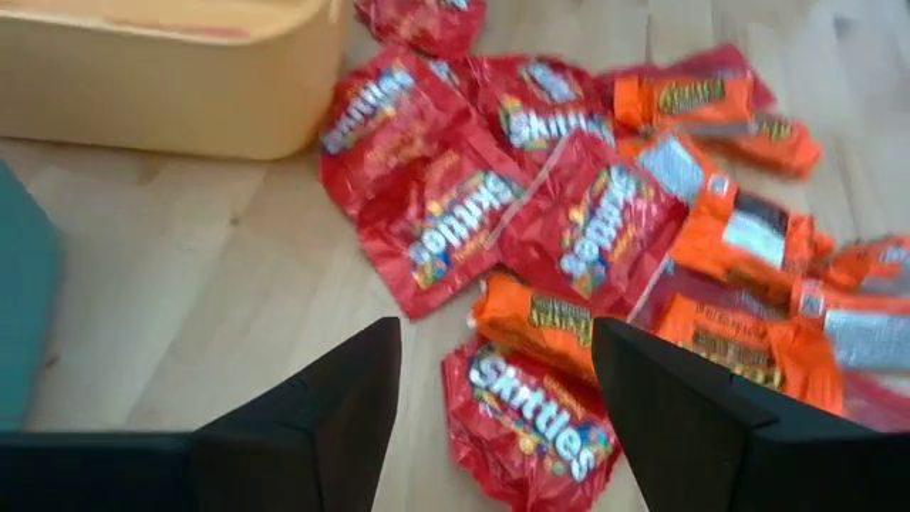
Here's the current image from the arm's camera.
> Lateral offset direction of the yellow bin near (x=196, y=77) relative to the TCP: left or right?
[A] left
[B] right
[A] left
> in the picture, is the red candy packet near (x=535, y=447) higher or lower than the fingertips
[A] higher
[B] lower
[B] lower
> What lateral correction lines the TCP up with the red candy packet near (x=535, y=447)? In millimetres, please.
right by 17 millimetres
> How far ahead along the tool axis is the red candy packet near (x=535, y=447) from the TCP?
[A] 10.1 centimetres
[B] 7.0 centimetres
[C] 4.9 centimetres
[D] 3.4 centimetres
[D] 3.4 centimetres
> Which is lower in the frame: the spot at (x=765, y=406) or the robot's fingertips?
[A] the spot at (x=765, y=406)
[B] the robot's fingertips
[A] the spot at (x=765, y=406)
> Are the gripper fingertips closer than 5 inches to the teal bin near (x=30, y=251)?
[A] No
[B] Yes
[A] No
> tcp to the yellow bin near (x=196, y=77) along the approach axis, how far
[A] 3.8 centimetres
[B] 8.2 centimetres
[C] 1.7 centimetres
[B] 8.2 centimetres
